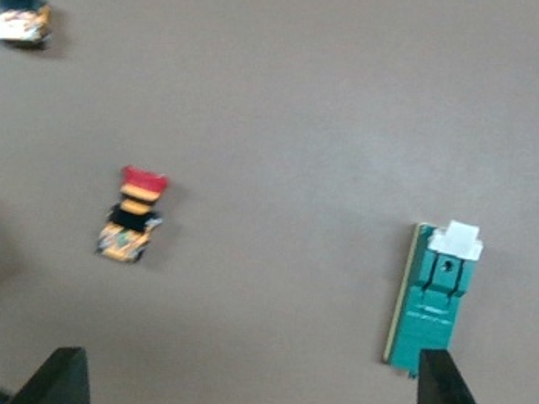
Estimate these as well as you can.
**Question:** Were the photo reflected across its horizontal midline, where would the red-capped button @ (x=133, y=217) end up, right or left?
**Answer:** left

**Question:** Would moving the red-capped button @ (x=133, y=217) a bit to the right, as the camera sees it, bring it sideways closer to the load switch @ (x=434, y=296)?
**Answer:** yes

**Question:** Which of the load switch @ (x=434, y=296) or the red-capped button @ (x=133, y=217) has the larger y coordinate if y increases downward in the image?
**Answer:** the load switch

